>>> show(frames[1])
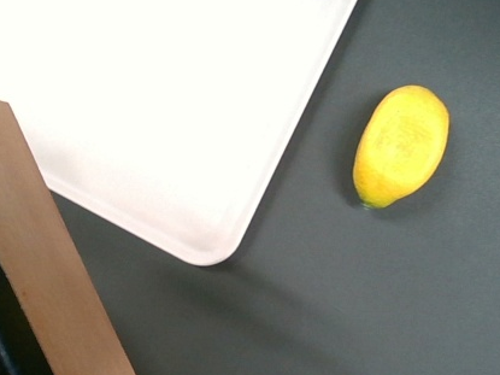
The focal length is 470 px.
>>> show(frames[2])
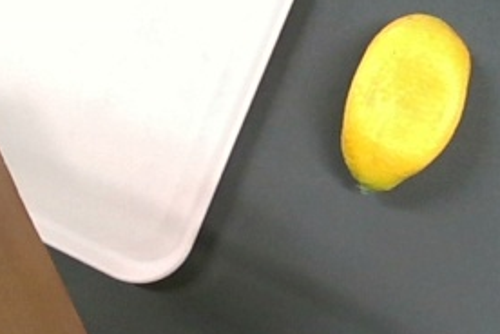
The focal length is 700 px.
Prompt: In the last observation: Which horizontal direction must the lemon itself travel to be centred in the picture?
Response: Left.

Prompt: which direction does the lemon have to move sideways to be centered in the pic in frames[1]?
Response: Left.

